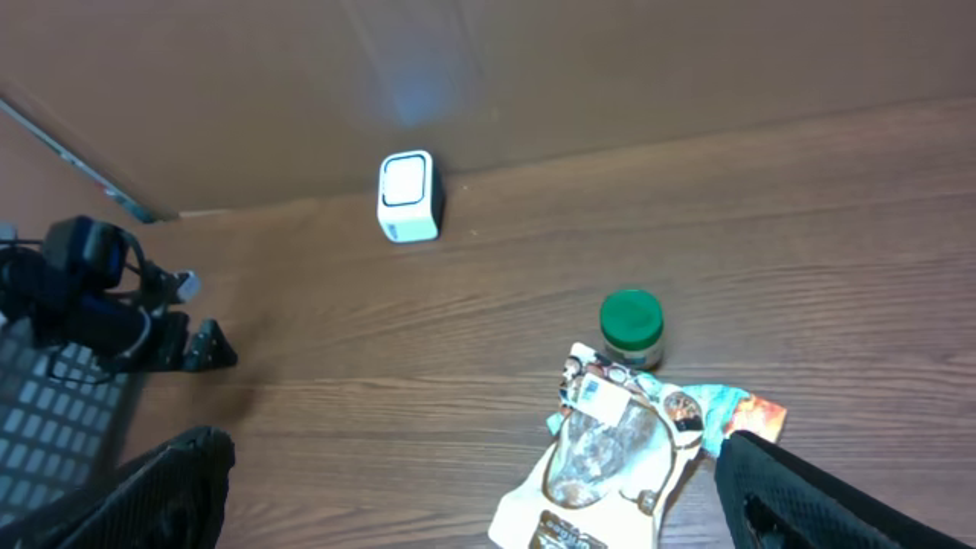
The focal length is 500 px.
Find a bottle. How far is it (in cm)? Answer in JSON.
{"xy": [632, 314], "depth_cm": 53.0}
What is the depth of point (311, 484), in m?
0.617
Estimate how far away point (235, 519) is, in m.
0.620
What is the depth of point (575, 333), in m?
0.630
